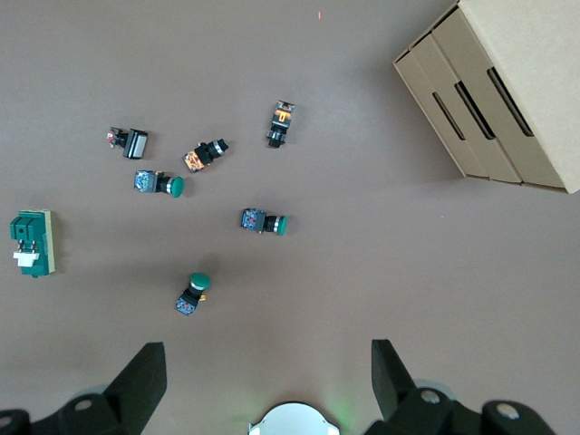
**I'd like the distance from the camera to the point at (165, 47). Report lengths in mm.**
The range from the camera to the point at (165, 47) is 593 mm.

**Report the depth value at the point at (10, 275). Report lengths in mm.**
The image puts the point at (10, 275) at a depth of 677 mm.

**what depth is the point at (92, 291) at
Report lengths in mm.**
The point at (92, 291) sits 682 mm from the camera.

